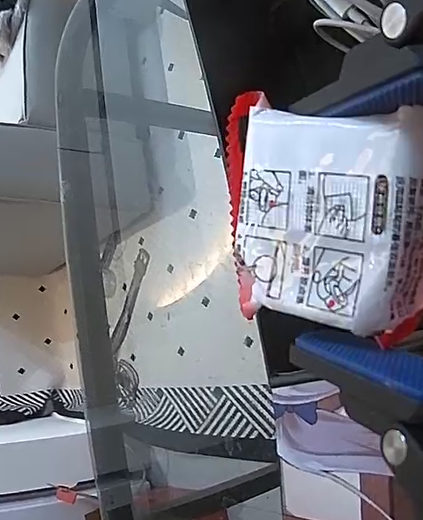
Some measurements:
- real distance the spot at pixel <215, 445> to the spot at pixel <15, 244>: 109 cm.
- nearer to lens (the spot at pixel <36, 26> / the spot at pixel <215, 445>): The spot at pixel <215, 445>.
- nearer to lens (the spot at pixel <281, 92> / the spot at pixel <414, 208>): The spot at pixel <414, 208>.
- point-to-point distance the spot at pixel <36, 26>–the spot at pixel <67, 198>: 77 cm.
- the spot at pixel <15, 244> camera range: 125 cm.
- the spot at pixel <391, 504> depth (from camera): 20 cm.
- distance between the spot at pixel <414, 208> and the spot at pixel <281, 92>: 13 cm.
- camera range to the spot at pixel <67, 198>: 50 cm.
